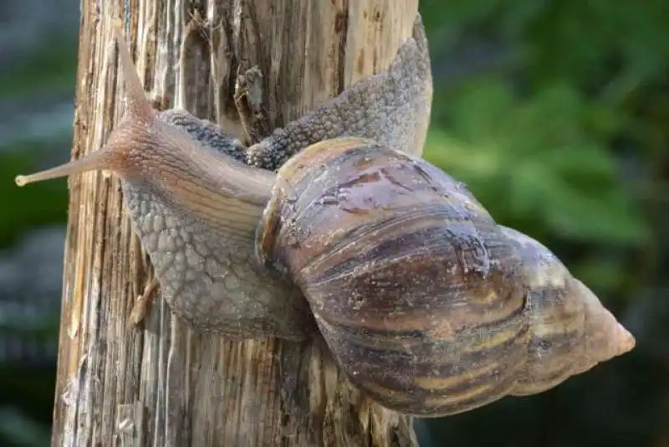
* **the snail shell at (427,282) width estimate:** 1.8 in
